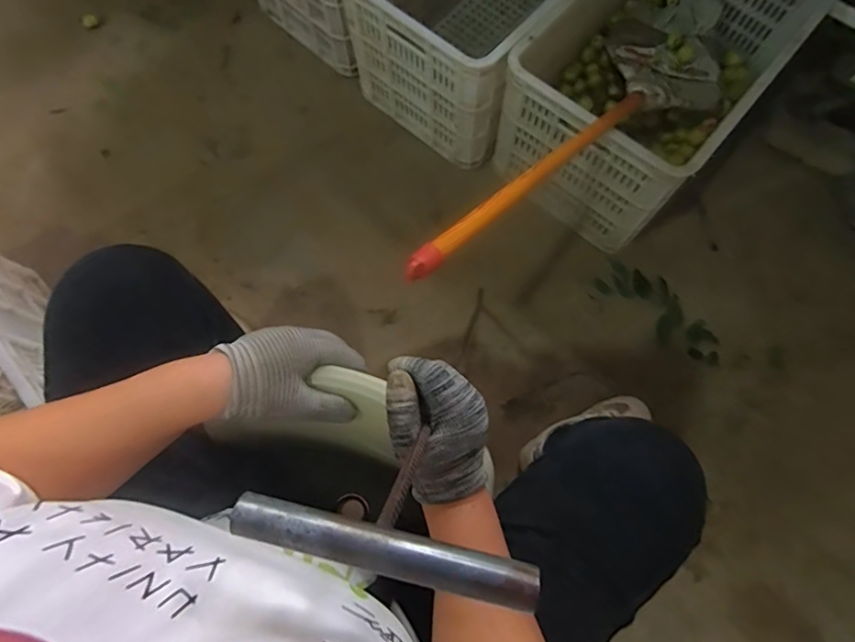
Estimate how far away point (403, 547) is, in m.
0.228
